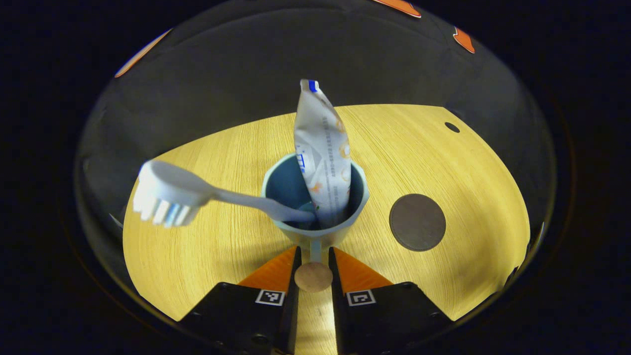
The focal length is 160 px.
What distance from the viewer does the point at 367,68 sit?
0.973 ft

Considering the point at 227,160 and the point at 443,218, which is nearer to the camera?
the point at 443,218

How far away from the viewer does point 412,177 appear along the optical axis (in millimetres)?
250

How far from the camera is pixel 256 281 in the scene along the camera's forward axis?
0.272 ft

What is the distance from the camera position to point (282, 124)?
361 millimetres

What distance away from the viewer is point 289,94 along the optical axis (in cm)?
32.4

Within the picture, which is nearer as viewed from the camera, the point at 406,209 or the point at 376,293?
the point at 376,293

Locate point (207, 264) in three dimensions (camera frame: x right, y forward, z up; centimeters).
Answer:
(-16.5, 16.7, -15.1)

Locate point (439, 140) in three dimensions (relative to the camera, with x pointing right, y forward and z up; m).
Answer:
(0.334, 0.325, 0.116)

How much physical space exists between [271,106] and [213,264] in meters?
0.389

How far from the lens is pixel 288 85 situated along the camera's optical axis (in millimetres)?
302

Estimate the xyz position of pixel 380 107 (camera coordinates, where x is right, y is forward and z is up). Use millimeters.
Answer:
(194, 409, 239)

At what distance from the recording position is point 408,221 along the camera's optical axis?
19.9cm

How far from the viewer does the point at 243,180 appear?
0.265m

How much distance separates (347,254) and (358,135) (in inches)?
10.81

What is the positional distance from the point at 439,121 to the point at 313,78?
0.445m

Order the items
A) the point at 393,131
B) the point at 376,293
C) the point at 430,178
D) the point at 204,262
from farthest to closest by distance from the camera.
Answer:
the point at 393,131
the point at 430,178
the point at 204,262
the point at 376,293

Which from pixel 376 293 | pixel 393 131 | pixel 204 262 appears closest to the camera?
pixel 376 293

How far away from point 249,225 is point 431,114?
65.2cm

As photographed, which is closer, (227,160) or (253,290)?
(253,290)

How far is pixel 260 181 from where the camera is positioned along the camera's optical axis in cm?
26.3

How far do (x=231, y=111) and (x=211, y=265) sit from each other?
365 mm

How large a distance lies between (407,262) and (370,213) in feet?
0.332
